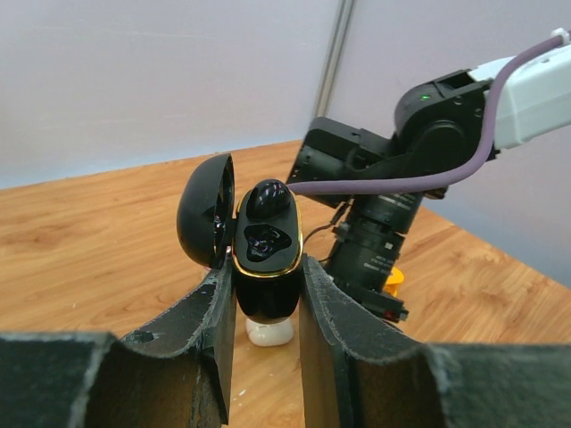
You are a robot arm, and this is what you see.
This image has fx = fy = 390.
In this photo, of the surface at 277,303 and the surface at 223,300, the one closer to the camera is the surface at 223,300.
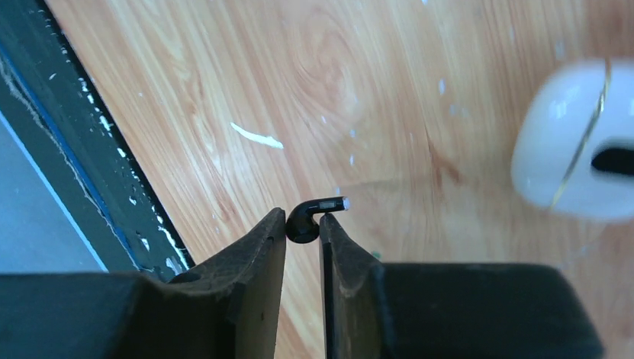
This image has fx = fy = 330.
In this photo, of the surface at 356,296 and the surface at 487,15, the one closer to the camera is the surface at 356,296.
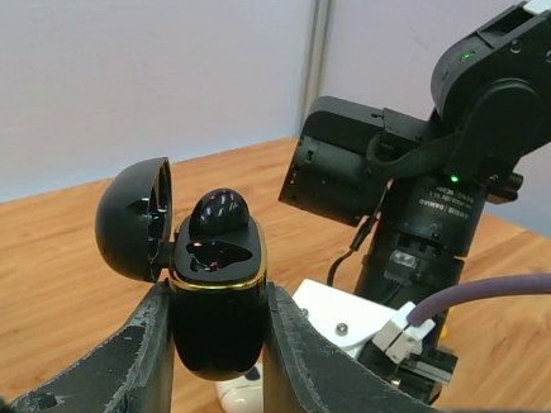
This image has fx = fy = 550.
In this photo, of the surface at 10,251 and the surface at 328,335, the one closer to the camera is the surface at 328,335.
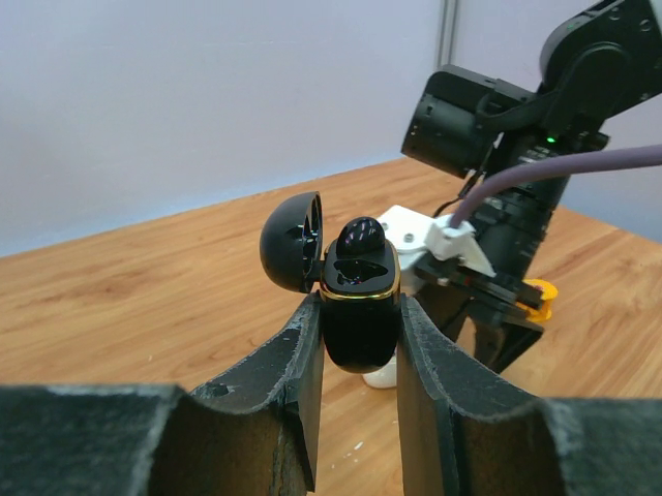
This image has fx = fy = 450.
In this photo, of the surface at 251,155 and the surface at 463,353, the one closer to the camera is the surface at 463,353.
